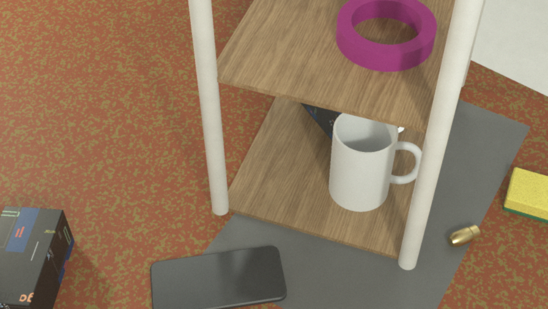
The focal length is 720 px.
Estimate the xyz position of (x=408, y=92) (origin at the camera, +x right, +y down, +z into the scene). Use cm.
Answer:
(13.7, -6.3, 73.8)

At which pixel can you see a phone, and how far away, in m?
(219, 280), 0.848 m

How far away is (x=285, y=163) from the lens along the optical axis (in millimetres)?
970

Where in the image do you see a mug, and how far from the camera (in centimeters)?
(365, 170), 85.6 centimeters

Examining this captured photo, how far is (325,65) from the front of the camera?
0.766 meters

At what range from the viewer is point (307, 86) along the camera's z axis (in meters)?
0.745

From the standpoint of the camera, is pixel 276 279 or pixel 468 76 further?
pixel 468 76

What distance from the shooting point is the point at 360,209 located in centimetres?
91.3

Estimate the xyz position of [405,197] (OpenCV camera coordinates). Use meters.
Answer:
(0.169, 0.055, 0.930)

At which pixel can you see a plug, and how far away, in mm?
(463, 236), 875 mm

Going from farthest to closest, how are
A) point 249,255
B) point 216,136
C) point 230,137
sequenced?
point 230,137, point 249,255, point 216,136

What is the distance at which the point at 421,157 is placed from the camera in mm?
728

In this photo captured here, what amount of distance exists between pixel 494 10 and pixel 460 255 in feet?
5.315

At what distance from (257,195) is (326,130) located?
143 mm

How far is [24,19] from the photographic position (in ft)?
3.901

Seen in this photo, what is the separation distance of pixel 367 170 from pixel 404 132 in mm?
174

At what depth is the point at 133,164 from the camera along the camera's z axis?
0.979m

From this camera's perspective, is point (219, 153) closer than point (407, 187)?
Yes

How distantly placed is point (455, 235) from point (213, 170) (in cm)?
30.2

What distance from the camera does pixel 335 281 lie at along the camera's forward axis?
855mm
